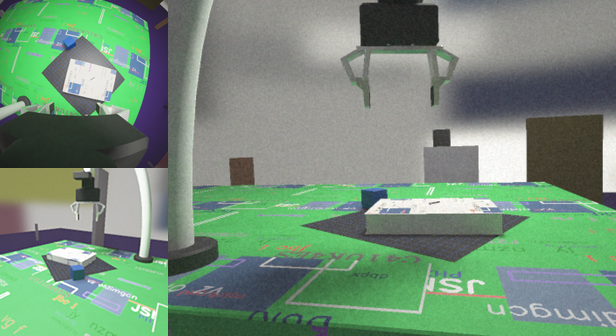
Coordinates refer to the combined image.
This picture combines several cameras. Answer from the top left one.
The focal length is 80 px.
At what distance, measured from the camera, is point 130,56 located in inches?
14.02

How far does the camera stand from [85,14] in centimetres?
34.0

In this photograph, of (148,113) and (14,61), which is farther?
(148,113)

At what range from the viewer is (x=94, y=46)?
1.135 ft

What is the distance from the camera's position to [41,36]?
0.331m

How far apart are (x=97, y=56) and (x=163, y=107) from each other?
1.835 meters

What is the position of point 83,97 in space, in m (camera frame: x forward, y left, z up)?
(0.347, 0.003, -0.060)

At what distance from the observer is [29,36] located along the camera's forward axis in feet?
1.070

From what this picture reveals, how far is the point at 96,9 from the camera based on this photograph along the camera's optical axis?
34.3 cm

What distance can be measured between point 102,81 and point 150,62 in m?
1.288

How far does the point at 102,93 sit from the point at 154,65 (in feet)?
4.633

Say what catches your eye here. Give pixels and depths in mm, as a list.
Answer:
- cube (69,42): 300 mm
- book (86,86): 316 mm

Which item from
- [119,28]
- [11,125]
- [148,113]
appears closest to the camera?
[11,125]

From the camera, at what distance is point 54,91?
1.116 feet

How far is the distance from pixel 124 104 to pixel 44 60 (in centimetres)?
43.6

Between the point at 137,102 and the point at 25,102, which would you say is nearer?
the point at 25,102

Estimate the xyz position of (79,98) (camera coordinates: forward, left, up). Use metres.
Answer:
(0.346, 0.018, -0.062)

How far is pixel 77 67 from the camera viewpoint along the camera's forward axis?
0.313m
